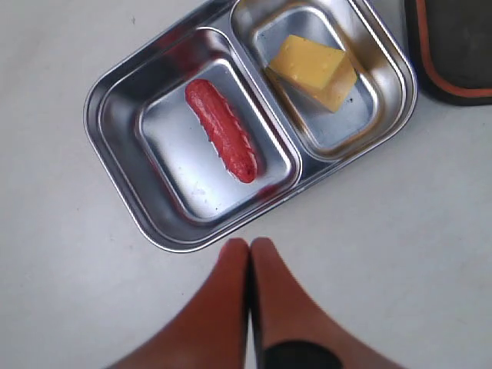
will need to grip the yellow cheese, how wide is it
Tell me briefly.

A gripper closing on the yellow cheese needs an opening of about 38 mm.

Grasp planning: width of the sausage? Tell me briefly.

To fit around the sausage, the fingers should spread 28 mm.

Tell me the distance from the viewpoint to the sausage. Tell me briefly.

The distance from the camera to the sausage is 310 mm.

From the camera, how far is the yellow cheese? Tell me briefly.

Relative to the camera, the yellow cheese sits at a depth of 285 mm.

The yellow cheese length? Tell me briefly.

From one end to the other, the yellow cheese is roughly 68 mm.

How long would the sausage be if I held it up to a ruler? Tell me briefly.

Physically, the sausage is about 96 mm in length.

